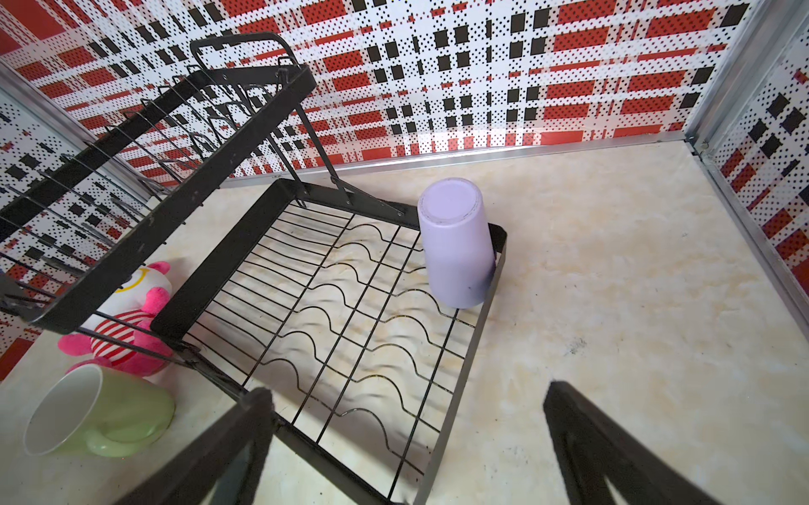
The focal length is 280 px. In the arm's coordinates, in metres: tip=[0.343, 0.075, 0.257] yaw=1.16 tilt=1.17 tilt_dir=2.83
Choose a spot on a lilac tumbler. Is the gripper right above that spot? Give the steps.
Lilac tumbler: at (456, 239)
Spot straight below the gripper: (464, 470)
Offset right in the image ≈ 0.022 m, ignoring height (the point only appears left of the landing spot because of the viewpoint)
Offset up in the image ≈ 0.155 m
Image right, in the arm's axes = (cos(yaw), sin(yaw)) = (cos(1.16), sin(1.16)) = (0.399, 0.917)
Image up, in the arm's axes = (-sin(yaw), cos(yaw)) = (-0.917, 0.399)
Move = offset right × image right + offset up × image up = 0.022 × (0.399, 0.917) + 0.155 × (-0.917, 0.399) = (-0.133, 0.082) m
New position = tip + move = (0.343, 0.075) + (-0.133, 0.082) = (0.210, 0.157) m
Length of the move = √((-0.133)² + 0.082²) = 0.156 m
Lined up (within 0.02 m)? 0.156 ≥ 0.02, so no
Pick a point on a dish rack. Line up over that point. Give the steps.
Dish rack: at (307, 312)
Spot straight below the gripper: (464, 470)
Offset right in the image ≈ -0.199 m
Offset up in the image ≈ 0.171 m
Image right, in the arm's axes = (cos(yaw), sin(yaw)) = (cos(1.16), sin(1.16)) = (0.399, 0.917)
Image up, in the arm's axes = (-sin(yaw), cos(yaw)) = (-0.917, 0.399)
Move = offset right × image right + offset up × image up = -0.199 × (0.399, 0.917) + 0.171 × (-0.917, 0.399) = (-0.236, -0.114) m
New position = tip + move = (0.343, 0.075) + (-0.236, -0.114) = (0.107, -0.039) m
Length of the move = √((-0.236)² + (-0.114)²) = 0.262 m
Lined up before the move (within 0.02 m)? 0.262 ≥ 0.02, so no
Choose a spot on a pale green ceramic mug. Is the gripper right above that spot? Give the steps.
Pale green ceramic mug: at (105, 413)
Spot straight below the gripper: (464, 470)
Offset right in the image ≈ -0.370 m
Offset up in the image ≈ 0.044 m
Image right, in the arm's axes = (cos(yaw), sin(yaw)) = (cos(1.16), sin(1.16)) = (0.399, 0.917)
Image up, in the arm's axes = (-sin(yaw), cos(yaw)) = (-0.917, 0.399)
Move = offset right × image right + offset up × image up = -0.370 × (0.399, 0.917) + 0.044 × (-0.917, 0.399) = (-0.188, -0.322) m
New position = tip + move = (0.343, 0.075) + (-0.188, -0.322) = (0.155, -0.247) m
Length of the move = √((-0.188)² + (-0.322)²) = 0.373 m
Lined up (within 0.02 m)? 0.373 ≥ 0.02, so no
